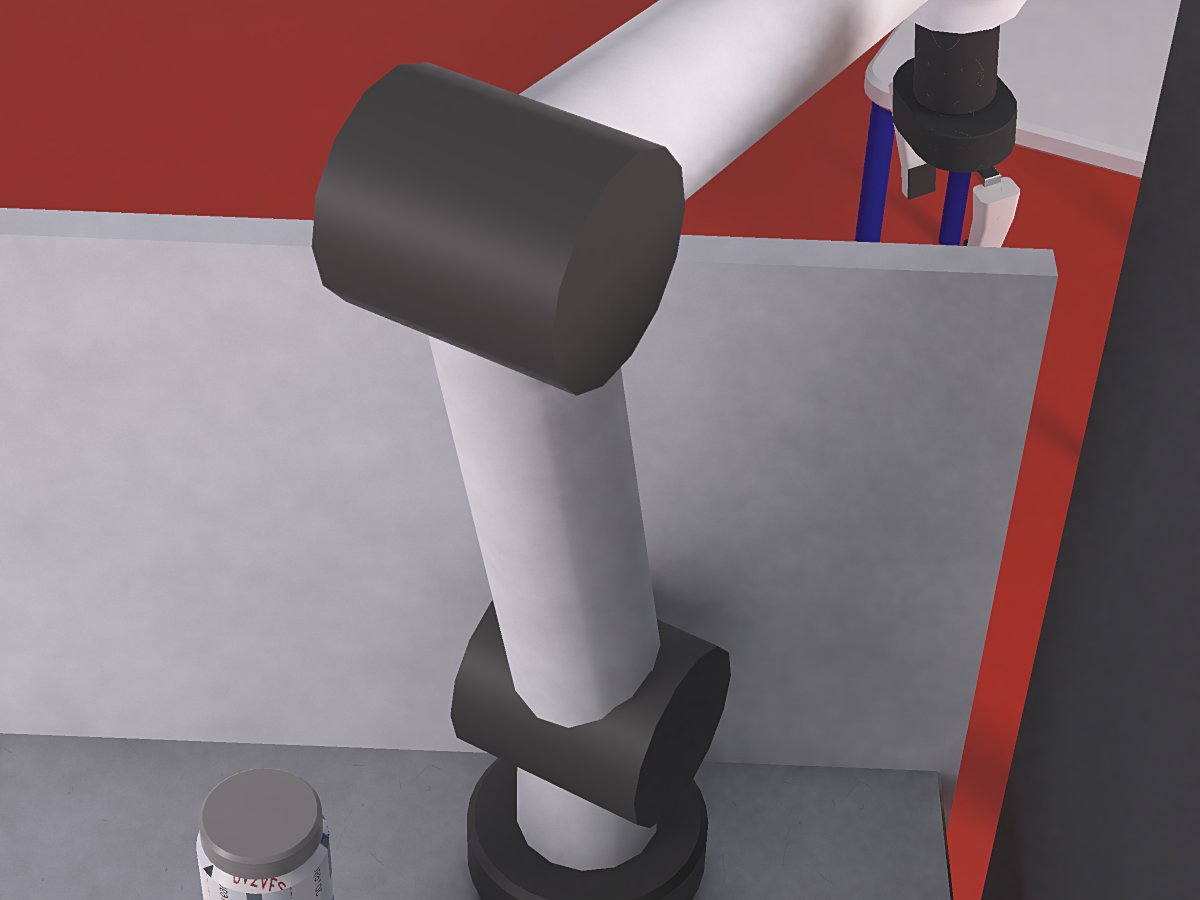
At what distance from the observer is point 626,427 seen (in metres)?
0.935

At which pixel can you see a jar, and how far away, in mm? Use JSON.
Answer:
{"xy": [264, 839], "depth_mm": 1025}

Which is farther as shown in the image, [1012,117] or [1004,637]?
[1004,637]

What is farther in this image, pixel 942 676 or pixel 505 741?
pixel 942 676

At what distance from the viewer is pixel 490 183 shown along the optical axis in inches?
31.32

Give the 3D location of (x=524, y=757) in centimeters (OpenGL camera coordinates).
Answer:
(-3.6, -14.7, -109.3)

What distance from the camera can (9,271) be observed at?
3.410 ft

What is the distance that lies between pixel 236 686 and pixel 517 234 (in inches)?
19.82

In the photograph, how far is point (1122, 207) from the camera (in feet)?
9.898

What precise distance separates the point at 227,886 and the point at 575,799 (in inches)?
7.04

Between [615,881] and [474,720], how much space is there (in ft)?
0.391

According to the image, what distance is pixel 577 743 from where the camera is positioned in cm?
106.8

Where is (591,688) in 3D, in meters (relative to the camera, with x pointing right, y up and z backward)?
(-0.004, -0.109, -1.040)

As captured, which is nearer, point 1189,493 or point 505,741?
point 1189,493

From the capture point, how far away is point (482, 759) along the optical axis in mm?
1246

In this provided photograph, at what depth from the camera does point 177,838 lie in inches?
47.23

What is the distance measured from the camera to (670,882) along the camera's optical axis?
1.145 metres

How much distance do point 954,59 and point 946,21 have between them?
0.037 meters
